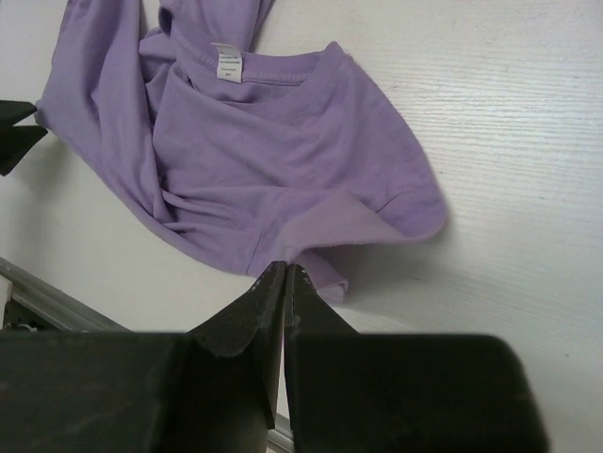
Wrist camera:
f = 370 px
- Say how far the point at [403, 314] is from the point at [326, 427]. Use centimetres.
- 26.8 cm
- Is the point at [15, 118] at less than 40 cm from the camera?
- no
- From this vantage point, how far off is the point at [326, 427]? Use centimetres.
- 3.1 cm
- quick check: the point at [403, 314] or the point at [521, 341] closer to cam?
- the point at [521, 341]
